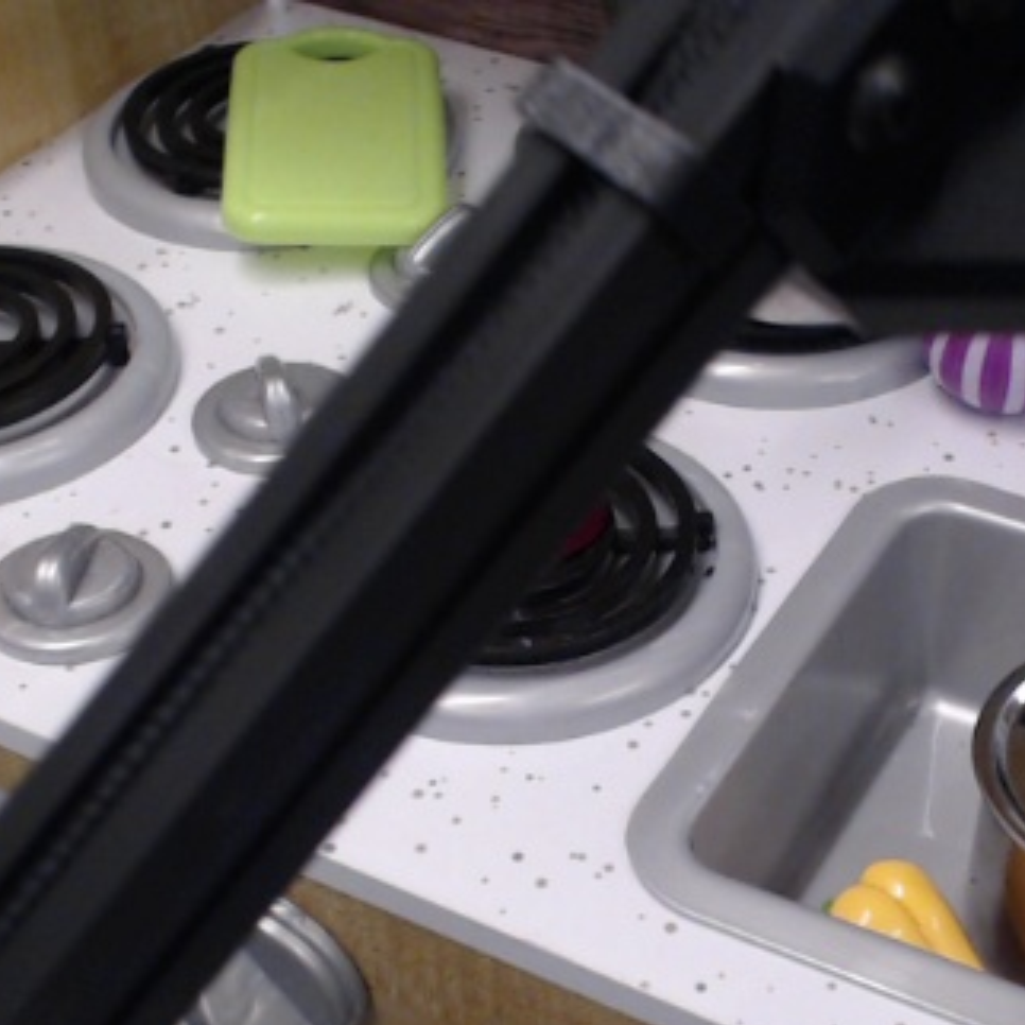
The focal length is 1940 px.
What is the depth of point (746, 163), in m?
0.180
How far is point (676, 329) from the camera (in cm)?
18.6
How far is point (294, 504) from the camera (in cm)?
18.6
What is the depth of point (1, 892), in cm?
18.8
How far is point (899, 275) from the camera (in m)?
0.186
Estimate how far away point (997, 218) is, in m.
0.181
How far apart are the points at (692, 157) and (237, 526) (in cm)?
5.6
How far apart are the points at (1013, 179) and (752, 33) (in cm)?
2.8
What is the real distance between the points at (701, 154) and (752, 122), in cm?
0.6
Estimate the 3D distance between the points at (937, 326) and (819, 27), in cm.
3.2
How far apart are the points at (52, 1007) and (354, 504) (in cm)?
5.6
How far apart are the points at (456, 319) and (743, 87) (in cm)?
3.4
